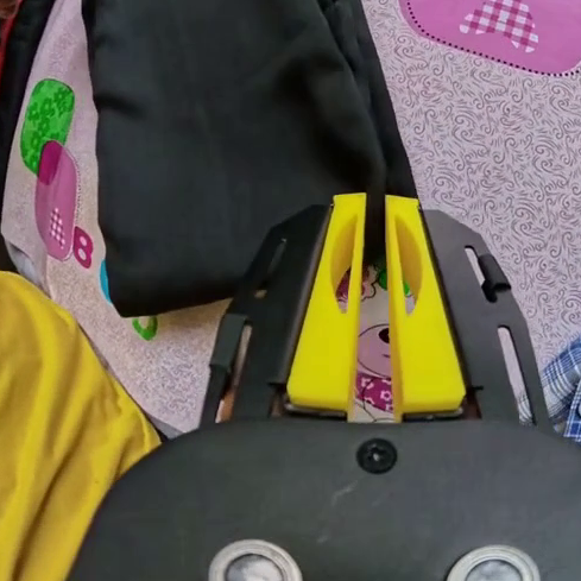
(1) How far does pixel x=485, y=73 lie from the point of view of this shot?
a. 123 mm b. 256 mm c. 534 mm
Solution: a
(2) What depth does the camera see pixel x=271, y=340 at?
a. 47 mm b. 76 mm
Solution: b
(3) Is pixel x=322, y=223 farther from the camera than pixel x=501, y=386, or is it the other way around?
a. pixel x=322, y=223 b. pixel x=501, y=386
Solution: a
